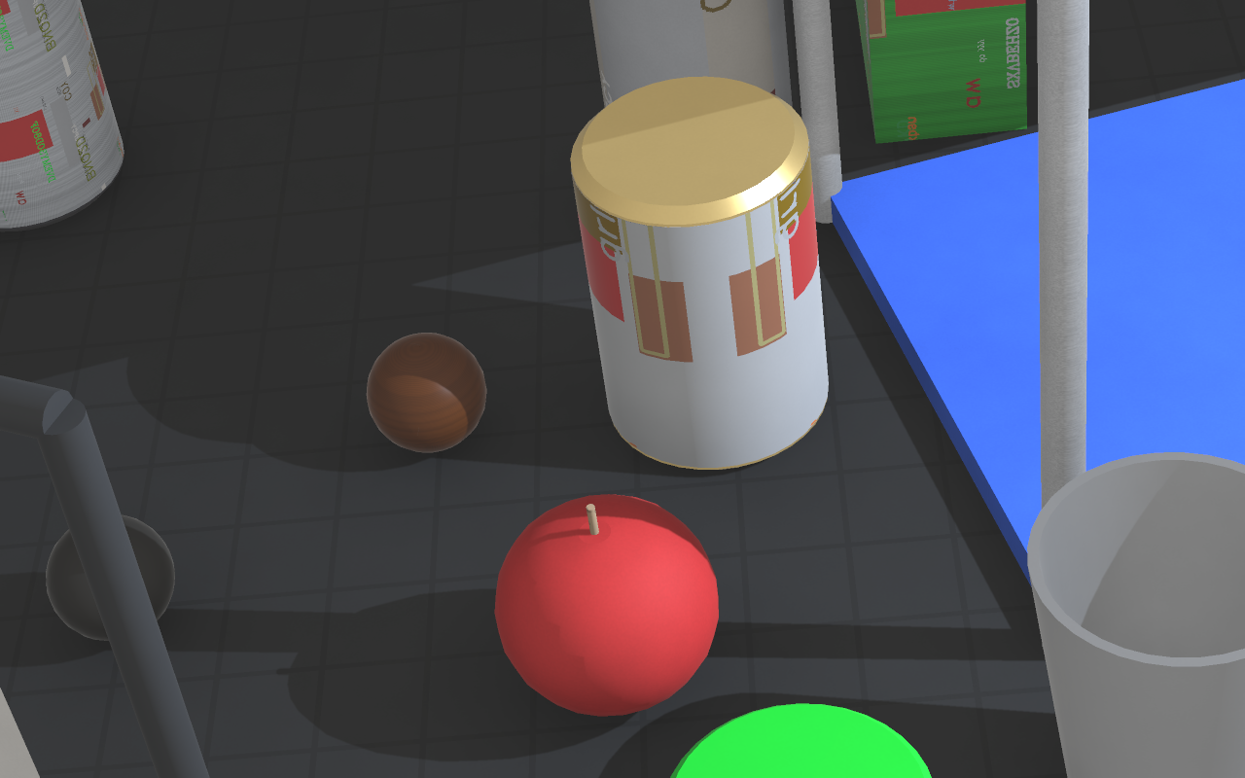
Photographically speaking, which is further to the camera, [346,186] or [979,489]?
[346,186]

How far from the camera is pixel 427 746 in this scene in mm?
786

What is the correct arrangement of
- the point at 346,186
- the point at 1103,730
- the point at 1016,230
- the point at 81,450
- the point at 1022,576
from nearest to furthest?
the point at 81,450, the point at 1103,730, the point at 1022,576, the point at 1016,230, the point at 346,186

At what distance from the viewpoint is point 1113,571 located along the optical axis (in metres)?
0.72

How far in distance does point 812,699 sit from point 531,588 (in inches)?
3.69

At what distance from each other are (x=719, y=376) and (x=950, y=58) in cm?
19.3

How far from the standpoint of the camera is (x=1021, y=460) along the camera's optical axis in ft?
2.73

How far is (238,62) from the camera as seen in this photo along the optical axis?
3.504 feet

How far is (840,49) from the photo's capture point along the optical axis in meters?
1.03

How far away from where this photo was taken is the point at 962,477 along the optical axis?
2.773 feet

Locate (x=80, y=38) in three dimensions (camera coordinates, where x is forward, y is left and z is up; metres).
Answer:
(0.973, 0.201, 0.130)

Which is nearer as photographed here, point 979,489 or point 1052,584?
point 1052,584

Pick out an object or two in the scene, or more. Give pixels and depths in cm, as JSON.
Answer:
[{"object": "can", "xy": [703, 270], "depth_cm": 79.9}]

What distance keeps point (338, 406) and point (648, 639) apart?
0.20m

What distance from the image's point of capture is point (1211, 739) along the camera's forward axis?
2.211 ft

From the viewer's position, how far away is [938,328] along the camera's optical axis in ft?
2.89

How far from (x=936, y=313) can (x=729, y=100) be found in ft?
0.38

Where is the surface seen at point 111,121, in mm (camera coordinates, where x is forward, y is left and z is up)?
(1006, 195, 102)
